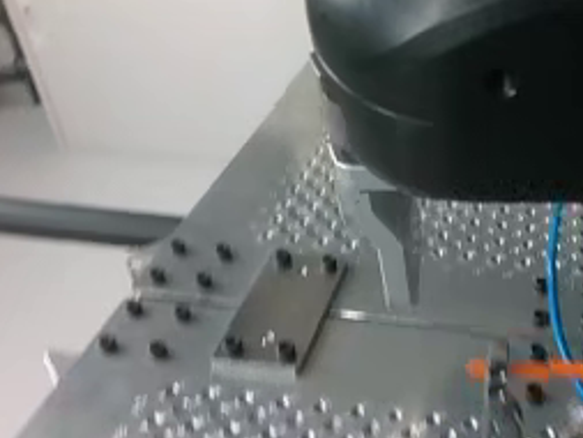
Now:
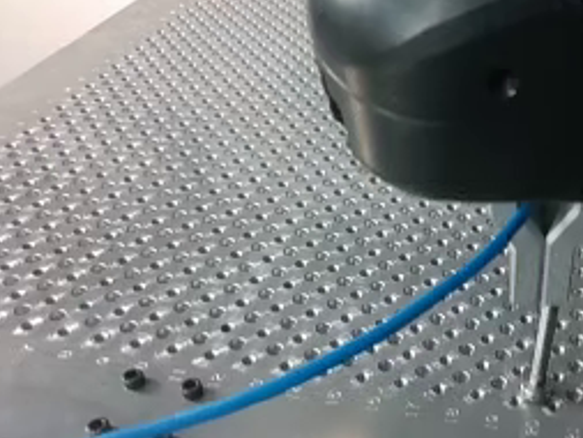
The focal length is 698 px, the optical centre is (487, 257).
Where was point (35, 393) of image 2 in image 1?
[474, 296]
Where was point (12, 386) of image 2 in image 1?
[454, 293]
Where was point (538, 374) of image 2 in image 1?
out of view
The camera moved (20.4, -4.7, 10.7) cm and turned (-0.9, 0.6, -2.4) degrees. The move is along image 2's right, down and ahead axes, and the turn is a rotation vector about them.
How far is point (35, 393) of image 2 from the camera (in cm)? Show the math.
In image 1: (474, 296)
Lens distortion: small
With the camera's turn undone = (474, 296) rotated by (0.9, -0.6, 2.4) degrees = (465, 284)
Shift in x = 465 - 35 = 430 px
Pixels from centre = 465 - 487 = -22 px
Depth = (focal length · move right - pixels from centre · move ahead) / shift = (698 · 20.4 - (-22) · 10.7) / 430 = (14239.2 - (-235.4)) / 430 = 14474.6 / 430 = 33.7 cm
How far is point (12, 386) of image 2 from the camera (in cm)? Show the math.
In image 1: (454, 293)
Lens distortion: small
With the camera's turn undone = (454, 293) rotated by (0.9, -0.6, 2.4) degrees = (445, 280)
Shift in x = 445 - 12 = 433 px
Pixels from centre = 445 - 487 = -42 px
Depth = (focal length · move right - pixels from centre · move ahead) / shift = (698 · 20.4 - (-42) · 10.7) / 433 = (14239.2 - (-449.4)) / 433 = 14688.6 / 433 = 33.9 cm
